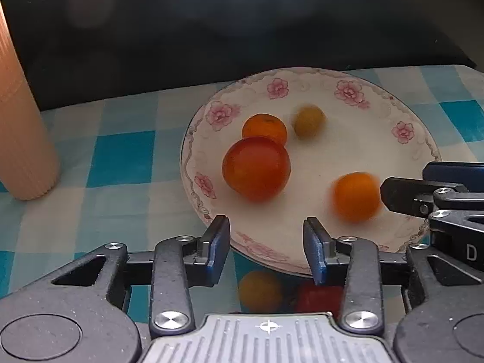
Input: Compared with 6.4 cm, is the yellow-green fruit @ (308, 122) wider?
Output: No
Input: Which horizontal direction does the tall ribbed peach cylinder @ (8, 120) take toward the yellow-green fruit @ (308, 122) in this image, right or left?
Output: Right
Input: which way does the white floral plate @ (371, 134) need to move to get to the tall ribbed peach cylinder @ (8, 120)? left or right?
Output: Left
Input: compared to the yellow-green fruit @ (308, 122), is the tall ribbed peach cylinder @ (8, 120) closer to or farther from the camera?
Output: Closer
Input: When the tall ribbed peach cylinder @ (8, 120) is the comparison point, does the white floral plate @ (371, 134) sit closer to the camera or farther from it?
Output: Farther
